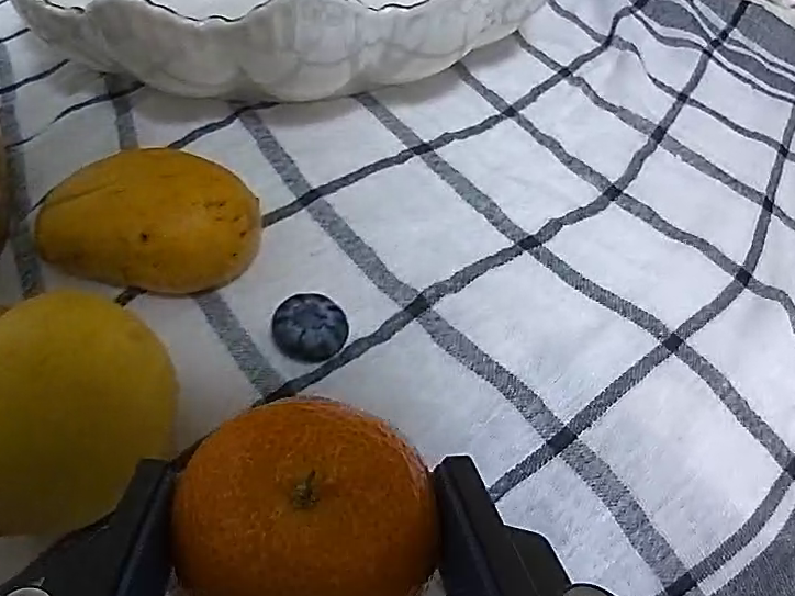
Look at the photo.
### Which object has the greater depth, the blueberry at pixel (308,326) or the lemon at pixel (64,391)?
blueberry

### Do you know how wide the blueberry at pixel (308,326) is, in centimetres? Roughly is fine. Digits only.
2

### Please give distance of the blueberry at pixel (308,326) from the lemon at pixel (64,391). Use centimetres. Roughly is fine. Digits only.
8

